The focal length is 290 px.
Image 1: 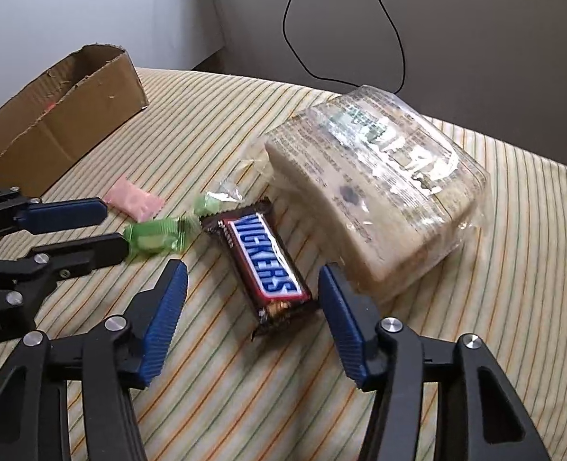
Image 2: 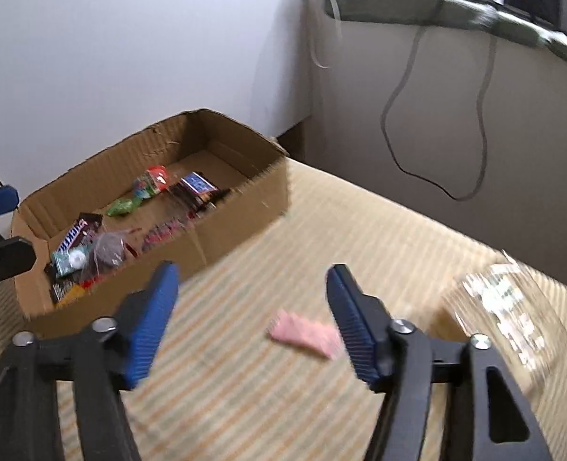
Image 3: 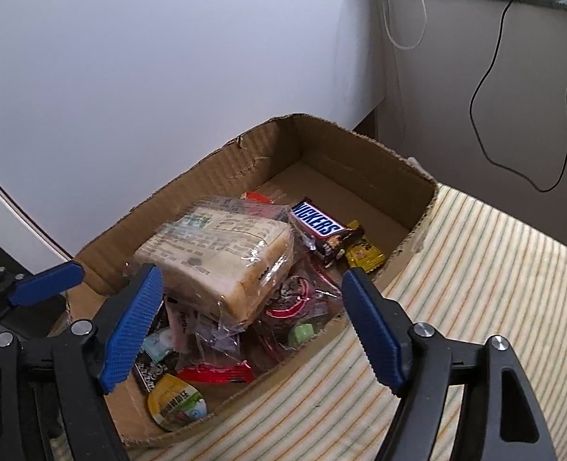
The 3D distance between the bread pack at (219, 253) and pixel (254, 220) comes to 3 cm.
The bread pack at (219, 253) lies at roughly 17 cm from the camera.
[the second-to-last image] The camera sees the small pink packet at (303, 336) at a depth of 20 cm.
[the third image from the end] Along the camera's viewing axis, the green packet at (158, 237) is 16 cm out.
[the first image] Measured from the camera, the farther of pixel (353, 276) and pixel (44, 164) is pixel (44, 164).
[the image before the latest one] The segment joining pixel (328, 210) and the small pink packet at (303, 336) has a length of 13 cm.
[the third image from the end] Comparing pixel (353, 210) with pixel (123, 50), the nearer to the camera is pixel (353, 210).
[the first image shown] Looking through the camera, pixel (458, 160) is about 12 cm away.
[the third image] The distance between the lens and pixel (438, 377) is 6 cm.
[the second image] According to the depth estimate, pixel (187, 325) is 21 cm from the camera.
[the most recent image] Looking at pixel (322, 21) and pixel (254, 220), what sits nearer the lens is pixel (254, 220).
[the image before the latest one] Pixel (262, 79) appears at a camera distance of 49 cm.
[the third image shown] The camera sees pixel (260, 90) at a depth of 33 cm.
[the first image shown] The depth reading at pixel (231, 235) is 14 cm.
